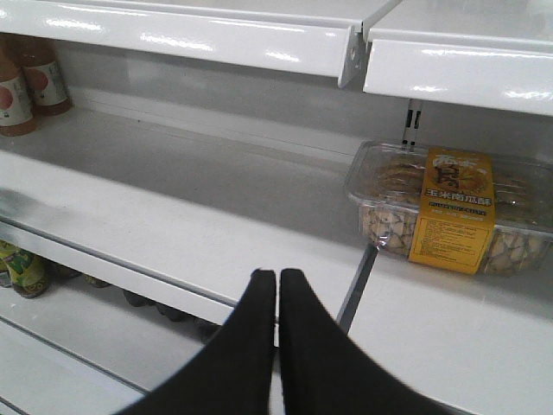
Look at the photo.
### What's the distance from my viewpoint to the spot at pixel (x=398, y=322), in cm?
~43.7 cm.

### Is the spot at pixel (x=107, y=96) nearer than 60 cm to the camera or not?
Nope.

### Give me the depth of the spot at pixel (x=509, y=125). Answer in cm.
~57.2 cm.

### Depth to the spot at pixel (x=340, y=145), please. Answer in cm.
~69.8 cm.

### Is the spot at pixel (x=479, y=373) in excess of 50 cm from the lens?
Nope.

